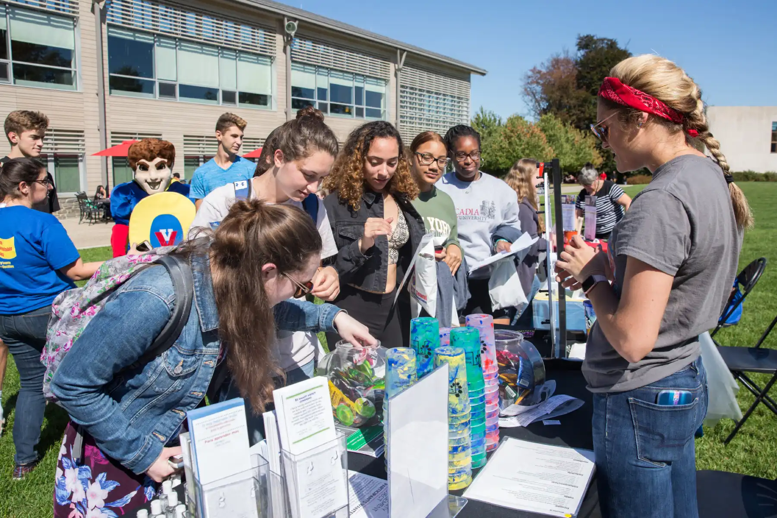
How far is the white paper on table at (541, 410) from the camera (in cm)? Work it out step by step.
Edge pixels: (498, 419), (584, 401)
Physical size ≈ 30.0 cm
Apparent size = sqrt((584 - 498)^2 + (419 - 401)^2) = 88 px
Focal length ≈ 540 px
Distance from the camera = focal length * physical size / apparent size = 540 * 30.0 / 88 = 184.1 cm
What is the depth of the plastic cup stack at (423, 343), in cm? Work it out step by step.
Edge pixels: (420, 317), (420, 378)
Physical size ≈ 16.9 cm
Apparent size = 378 - 317 = 61 px
Distance from the camera = focal length * physical size / apparent size = 540 * 16.9 / 61 = 149.6 cm
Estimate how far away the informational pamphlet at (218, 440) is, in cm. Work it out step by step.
Edge pixels: (215, 404), (223, 478)
Physical size ≈ 14.9 cm
Apparent size = sqrt((223 - 215)^2 + (478 - 404)^2) = 74 px
Distance from the camera = focal length * physical size / apparent size = 540 * 14.9 / 74 = 108.7 cm
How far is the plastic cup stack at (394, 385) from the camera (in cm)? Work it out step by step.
Edge pixels: (394, 347), (386, 472)
Physical size ≈ 31.4 cm
Apparent size = sqrt((394 - 386)^2 + (472 - 347)^2) = 125 px
Distance from the camera = focal length * physical size / apparent size = 540 * 31.4 / 125 = 135.6 cm
